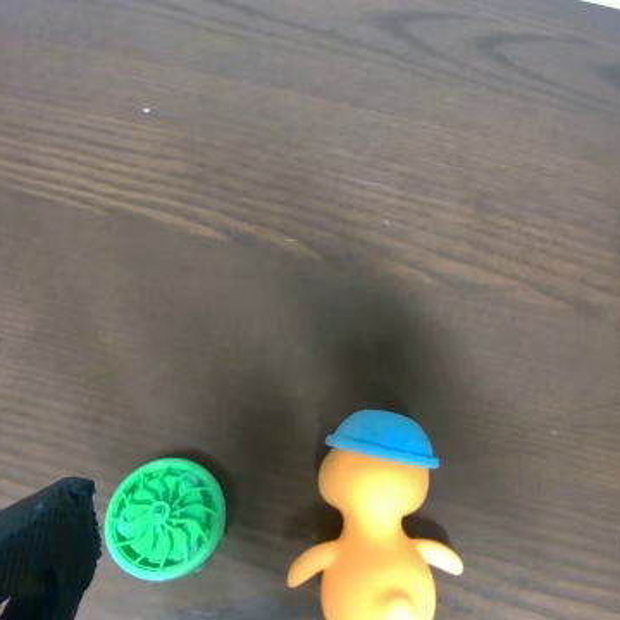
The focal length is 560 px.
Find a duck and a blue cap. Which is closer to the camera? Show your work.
Duck: pixel (374, 565), depth ≈ 23.1 cm
Blue cap: pixel (378, 433), depth ≈ 25.4 cm
Depths: 23.1 < 25.4
Closer: duck
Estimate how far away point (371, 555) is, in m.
0.23
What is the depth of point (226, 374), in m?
0.31
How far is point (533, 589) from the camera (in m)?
0.28
